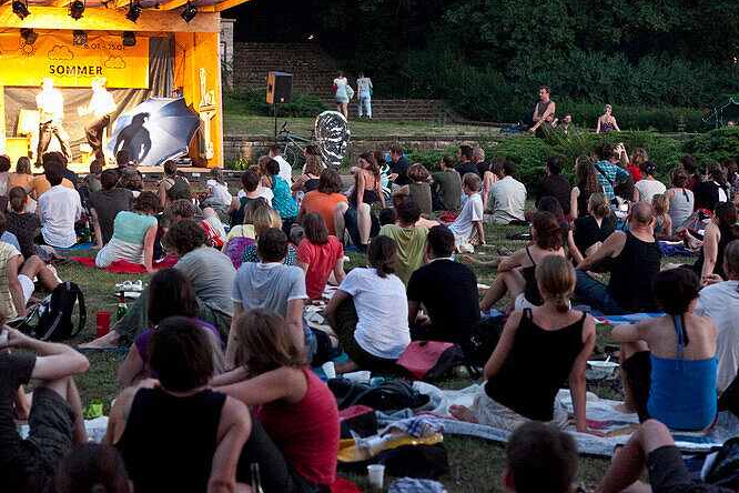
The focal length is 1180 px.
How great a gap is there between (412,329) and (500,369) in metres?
1.98

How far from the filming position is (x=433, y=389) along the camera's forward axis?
652 centimetres

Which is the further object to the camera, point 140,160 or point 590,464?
point 140,160

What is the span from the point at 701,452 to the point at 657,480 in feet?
3.22

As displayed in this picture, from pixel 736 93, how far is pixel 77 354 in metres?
30.3

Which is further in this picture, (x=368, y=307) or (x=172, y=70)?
(x=172, y=70)

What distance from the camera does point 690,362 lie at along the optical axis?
5.56 meters

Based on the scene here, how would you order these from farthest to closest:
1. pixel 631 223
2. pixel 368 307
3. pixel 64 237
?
1. pixel 64 237
2. pixel 631 223
3. pixel 368 307

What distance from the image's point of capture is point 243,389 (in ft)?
14.0

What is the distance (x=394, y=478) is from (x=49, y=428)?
1499 mm

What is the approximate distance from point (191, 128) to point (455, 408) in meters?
15.2

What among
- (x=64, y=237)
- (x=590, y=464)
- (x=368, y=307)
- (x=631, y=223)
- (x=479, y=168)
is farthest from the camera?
(x=479, y=168)

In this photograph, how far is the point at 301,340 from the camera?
19.2 ft

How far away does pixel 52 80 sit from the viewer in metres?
20.5

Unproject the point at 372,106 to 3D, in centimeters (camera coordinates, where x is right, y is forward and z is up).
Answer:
(7, 3241, 384)

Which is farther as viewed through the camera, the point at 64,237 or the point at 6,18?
the point at 6,18

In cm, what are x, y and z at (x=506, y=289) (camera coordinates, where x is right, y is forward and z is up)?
(92, 791, -29)

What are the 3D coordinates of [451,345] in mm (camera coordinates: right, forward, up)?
(491, 7108, -599)

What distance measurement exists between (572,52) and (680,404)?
28.0 meters

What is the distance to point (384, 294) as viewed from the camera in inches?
274

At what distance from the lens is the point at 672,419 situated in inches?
223

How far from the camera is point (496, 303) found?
8.90 metres

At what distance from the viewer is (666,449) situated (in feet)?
13.9
